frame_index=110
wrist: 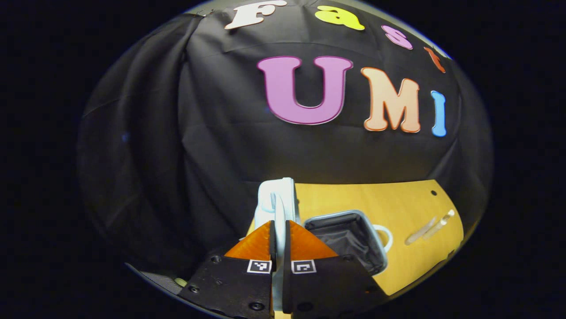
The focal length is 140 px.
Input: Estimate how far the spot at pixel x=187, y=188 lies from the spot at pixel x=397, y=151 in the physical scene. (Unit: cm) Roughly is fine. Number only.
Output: 103
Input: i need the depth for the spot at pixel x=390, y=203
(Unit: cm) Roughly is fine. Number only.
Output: 49
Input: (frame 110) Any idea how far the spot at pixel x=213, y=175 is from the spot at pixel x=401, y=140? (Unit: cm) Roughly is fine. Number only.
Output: 92
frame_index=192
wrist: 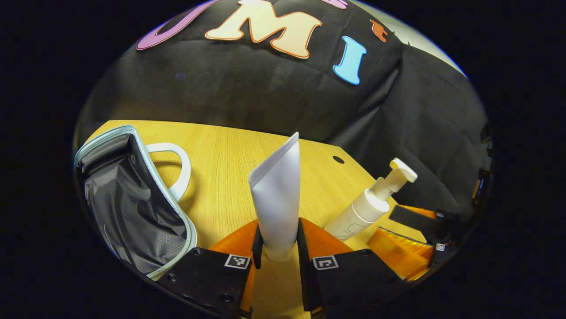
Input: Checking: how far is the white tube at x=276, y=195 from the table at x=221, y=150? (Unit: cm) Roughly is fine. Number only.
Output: 28
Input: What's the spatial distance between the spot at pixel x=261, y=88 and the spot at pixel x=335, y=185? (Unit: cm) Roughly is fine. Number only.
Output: 38
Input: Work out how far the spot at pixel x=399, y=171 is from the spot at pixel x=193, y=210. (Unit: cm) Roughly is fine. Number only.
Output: 26
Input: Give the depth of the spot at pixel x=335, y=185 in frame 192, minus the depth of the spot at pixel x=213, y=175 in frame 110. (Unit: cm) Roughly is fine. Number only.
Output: -33
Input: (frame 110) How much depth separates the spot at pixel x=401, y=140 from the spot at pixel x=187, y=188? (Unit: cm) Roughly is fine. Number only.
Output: 11
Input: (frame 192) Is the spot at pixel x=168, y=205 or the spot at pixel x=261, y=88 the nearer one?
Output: spot at pixel x=168, y=205
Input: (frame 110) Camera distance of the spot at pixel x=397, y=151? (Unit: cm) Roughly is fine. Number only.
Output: 50
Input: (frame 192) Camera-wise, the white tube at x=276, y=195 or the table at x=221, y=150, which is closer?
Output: white tube
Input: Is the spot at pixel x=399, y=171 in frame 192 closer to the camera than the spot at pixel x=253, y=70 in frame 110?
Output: yes
